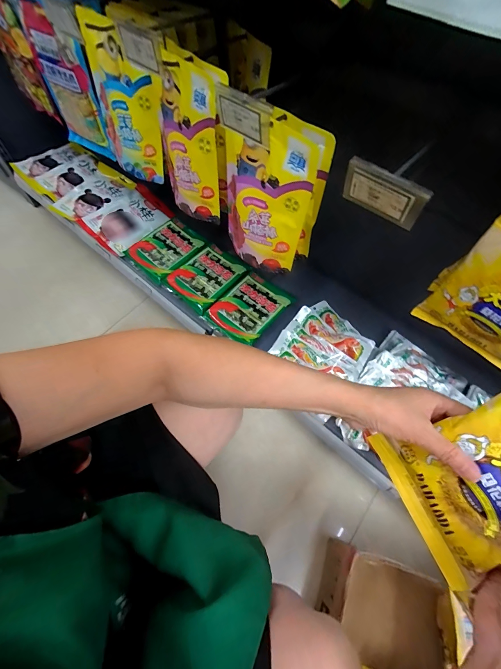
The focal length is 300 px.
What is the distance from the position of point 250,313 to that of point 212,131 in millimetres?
363

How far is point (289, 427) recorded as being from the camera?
73.3cm

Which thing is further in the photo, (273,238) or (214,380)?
(273,238)

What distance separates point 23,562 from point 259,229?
0.477 meters

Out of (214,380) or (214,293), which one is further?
(214,293)

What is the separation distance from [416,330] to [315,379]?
48.7 centimetres

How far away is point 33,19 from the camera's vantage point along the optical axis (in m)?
0.521

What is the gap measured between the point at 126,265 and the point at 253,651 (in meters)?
0.760

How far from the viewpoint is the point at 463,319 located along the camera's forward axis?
40.5 centimetres

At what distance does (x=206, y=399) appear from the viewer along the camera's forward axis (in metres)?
0.304

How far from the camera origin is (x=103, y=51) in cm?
49.8

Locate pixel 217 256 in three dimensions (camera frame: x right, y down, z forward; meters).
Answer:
(-0.087, -0.203, 0.770)

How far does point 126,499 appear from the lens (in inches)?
13.17

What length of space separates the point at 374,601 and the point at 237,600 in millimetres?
507

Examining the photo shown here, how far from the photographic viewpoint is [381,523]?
62.2 cm

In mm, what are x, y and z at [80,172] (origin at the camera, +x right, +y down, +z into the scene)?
(-489, -466, 853)

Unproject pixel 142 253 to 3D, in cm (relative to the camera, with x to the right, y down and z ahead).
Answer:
(-28.1, -20.9, 76.8)

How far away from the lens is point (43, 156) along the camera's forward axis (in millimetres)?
888

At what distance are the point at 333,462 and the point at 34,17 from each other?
1.038 m

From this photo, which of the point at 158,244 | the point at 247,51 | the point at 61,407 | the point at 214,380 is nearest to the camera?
the point at 61,407

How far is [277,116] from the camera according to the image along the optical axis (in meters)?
0.398

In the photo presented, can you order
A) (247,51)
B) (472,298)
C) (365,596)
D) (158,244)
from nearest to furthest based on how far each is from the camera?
(472,298) → (247,51) → (365,596) → (158,244)

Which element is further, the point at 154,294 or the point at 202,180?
the point at 154,294
